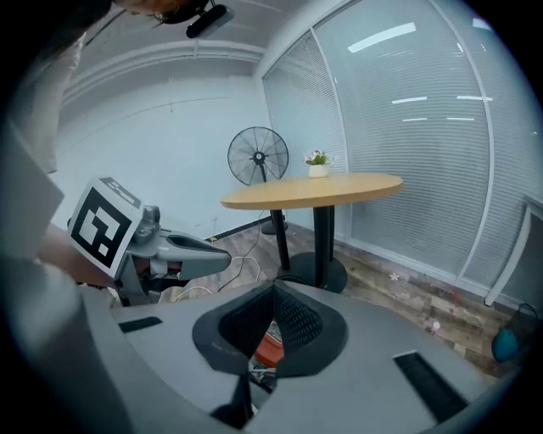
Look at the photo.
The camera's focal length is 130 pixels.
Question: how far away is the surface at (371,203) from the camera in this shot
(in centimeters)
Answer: 95 centimeters

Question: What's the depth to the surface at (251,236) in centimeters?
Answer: 185 centimeters

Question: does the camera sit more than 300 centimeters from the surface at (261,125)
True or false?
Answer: False

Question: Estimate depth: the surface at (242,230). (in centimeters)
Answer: 208 centimeters

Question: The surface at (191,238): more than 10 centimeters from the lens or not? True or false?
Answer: True

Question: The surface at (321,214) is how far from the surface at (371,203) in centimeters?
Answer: 76 centimeters

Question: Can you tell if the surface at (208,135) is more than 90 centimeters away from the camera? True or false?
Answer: True

